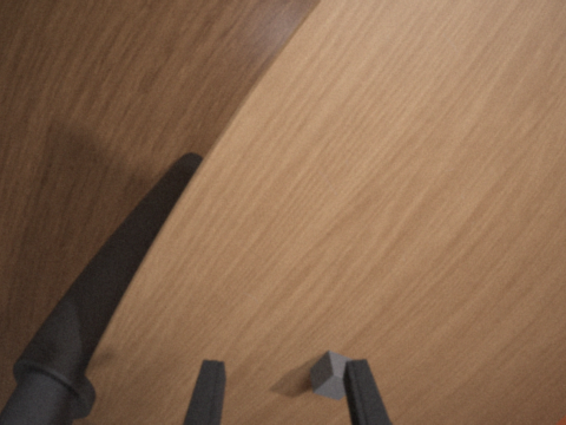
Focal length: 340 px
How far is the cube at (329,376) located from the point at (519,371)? Best guess: 25.3 cm.
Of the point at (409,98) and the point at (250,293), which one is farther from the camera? the point at (250,293)
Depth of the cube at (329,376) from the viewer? Estimated at 23.0 cm.
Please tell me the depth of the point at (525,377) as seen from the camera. It's 30.4 cm away.
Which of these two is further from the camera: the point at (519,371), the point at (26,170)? the point at (26,170)
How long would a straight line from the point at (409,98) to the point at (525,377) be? About 36.1 cm apart.
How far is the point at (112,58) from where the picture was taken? It's about 83.0 cm away.
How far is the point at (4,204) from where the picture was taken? It's about 97.3 cm away.
